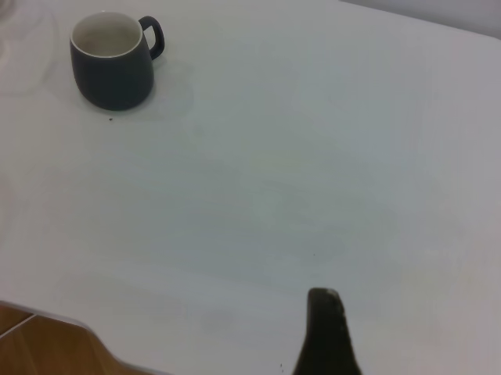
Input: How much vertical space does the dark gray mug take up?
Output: It's 8.6 cm tall.
